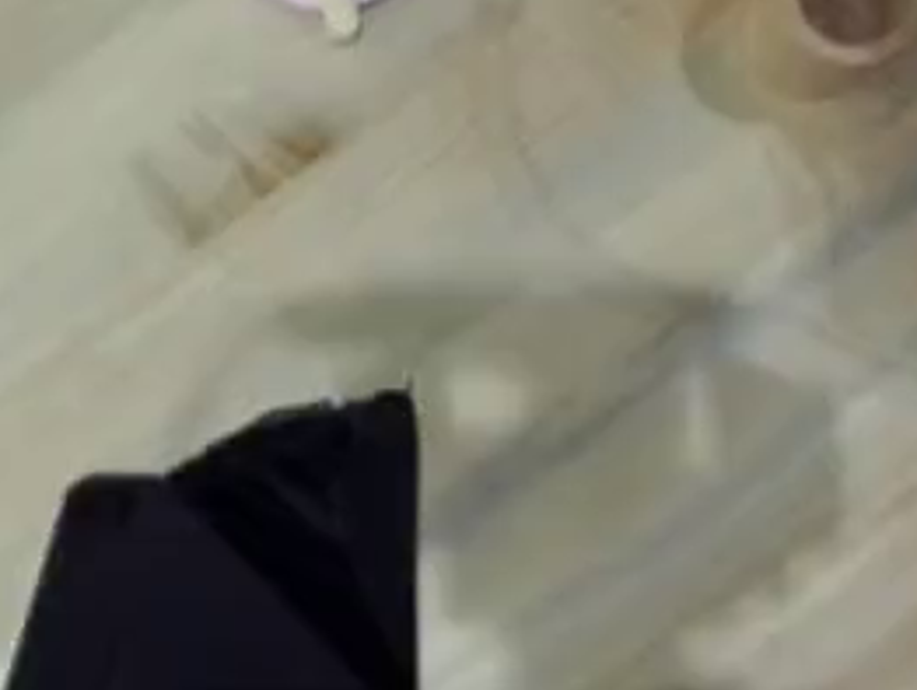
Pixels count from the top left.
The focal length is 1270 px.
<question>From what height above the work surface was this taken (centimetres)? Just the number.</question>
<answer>51.8</answer>
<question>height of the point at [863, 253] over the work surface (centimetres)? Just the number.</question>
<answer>0.0</answer>
